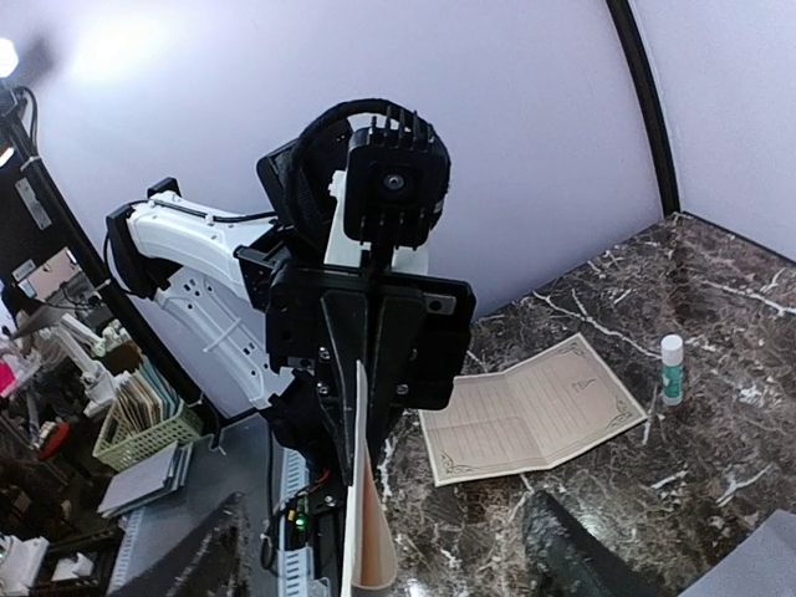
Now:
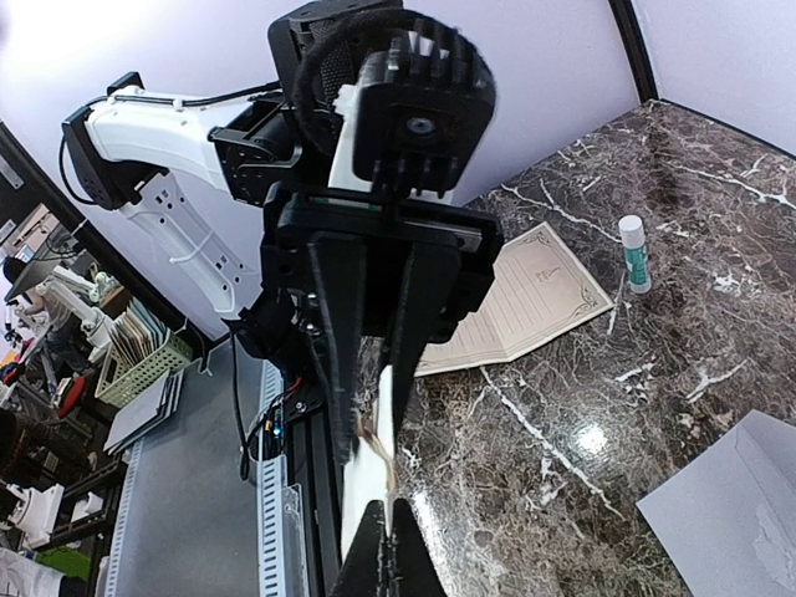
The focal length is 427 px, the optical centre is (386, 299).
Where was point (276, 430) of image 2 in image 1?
[299, 521]
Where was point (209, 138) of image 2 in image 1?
moved
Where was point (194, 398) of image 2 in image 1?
[204, 475]
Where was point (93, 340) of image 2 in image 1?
[92, 394]
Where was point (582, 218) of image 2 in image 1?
[615, 330]
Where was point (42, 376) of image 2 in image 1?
[24, 414]
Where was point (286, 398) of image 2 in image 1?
[312, 490]
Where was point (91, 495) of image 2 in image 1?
[81, 557]
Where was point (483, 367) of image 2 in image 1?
[523, 474]
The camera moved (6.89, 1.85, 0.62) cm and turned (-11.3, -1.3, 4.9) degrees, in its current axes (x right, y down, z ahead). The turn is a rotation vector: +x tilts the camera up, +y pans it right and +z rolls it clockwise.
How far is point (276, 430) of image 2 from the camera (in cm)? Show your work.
In image 1: (299, 521)
Lens distortion: too large to triangulate
Depth by eye ≈ 54.7 cm
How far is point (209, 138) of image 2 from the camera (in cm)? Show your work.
In image 1: it moved, so can't triangulate
Depth by eye ≈ 25.6 cm
